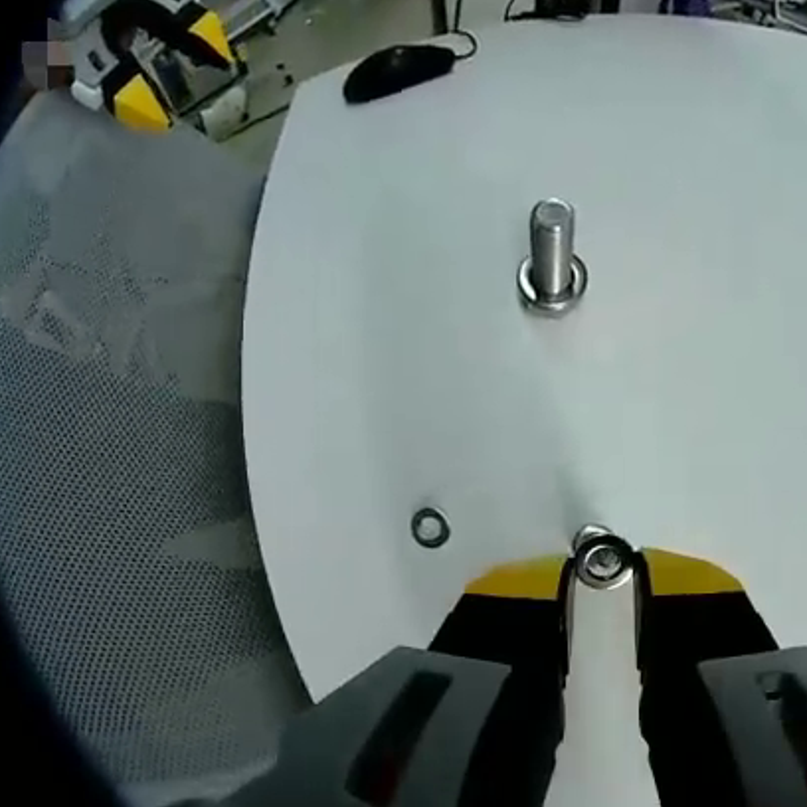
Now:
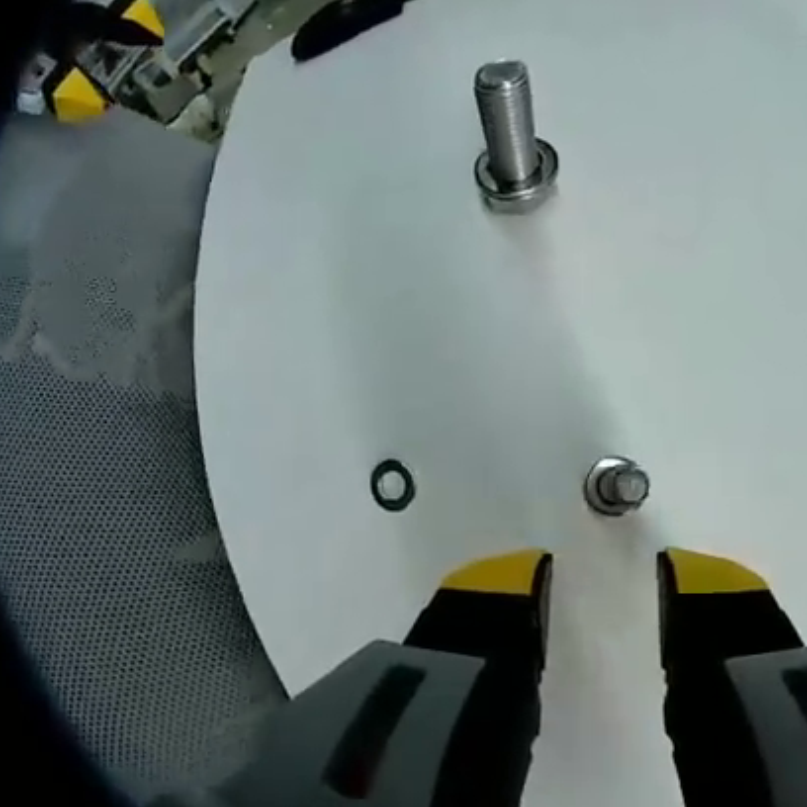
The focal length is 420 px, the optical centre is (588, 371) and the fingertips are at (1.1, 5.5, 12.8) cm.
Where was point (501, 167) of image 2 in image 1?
[540, 280]
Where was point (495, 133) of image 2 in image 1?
[540, 256]
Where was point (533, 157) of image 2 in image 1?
[567, 275]
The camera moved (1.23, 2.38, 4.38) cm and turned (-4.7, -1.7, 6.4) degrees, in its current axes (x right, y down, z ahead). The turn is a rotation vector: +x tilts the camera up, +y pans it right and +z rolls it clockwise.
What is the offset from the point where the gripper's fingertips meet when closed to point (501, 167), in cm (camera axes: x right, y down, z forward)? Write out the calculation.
Match in image 1: (540, 280)
Lens distortion: too large to triangulate
Estimated depth ≈ 15.2 cm
Right of the camera ≈ -3.5 cm
Down from the camera ≈ -8.2 cm
From the fingertips = (right, down, depth) - fingertips = (-3.5, -8.2, 15.2) - (1.1, 5.5, 12.8) = (-4.6, -13.7, 2.4) cm
Between the fingers? no
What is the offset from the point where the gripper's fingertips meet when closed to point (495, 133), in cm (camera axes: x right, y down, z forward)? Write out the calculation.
Match in image 1: (540, 256)
Lens distortion: too large to triangulate
Estimated depth ≈ 13.4 cm
Right of the camera ≈ -3.4 cm
Down from the camera ≈ -8.8 cm
From the fingertips = (right, down, depth) - fingertips = (-3.4, -8.8, 13.4) - (1.1, 5.5, 12.8) = (-4.5, -14.3, 0.6) cm
Between the fingers? no
